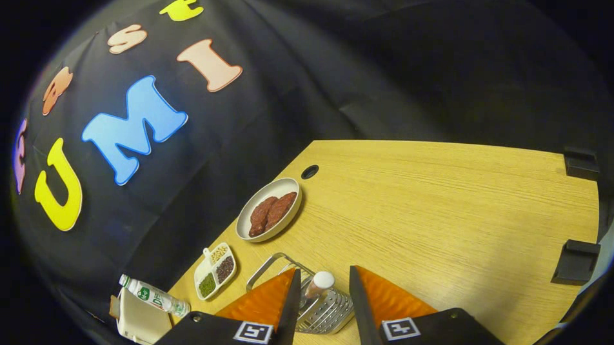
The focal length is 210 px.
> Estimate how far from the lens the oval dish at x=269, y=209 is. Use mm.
459 mm
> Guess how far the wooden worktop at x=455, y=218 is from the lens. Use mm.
208 mm
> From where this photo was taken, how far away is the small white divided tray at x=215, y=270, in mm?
395 mm
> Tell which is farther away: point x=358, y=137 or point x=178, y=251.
Point x=358, y=137
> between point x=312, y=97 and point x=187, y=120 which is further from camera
Point x=312, y=97
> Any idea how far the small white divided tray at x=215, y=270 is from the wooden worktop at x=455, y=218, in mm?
472 mm
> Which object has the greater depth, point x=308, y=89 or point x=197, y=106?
Point x=308, y=89
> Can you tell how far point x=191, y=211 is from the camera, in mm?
635 mm
